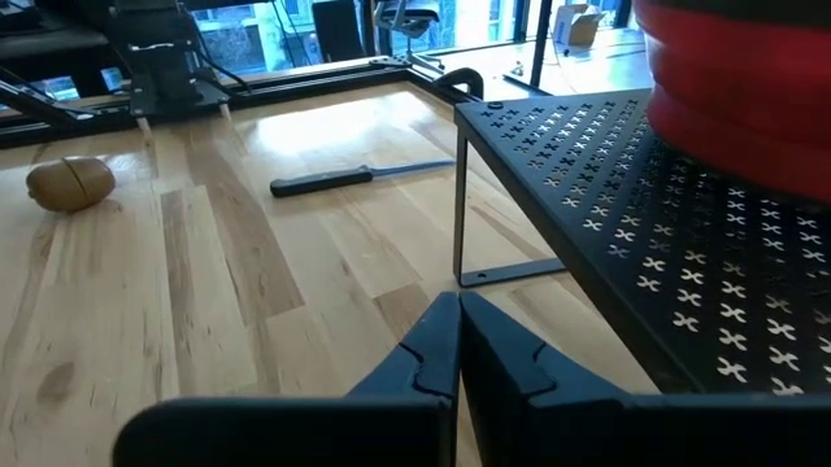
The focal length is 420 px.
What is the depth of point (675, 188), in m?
0.176
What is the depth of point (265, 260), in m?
0.353
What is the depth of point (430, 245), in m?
0.369
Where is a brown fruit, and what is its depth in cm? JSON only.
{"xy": [70, 182], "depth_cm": 39.6}
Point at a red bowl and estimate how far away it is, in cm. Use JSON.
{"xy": [740, 62], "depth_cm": 14.0}
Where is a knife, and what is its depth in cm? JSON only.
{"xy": [287, 187], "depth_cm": 43.1}
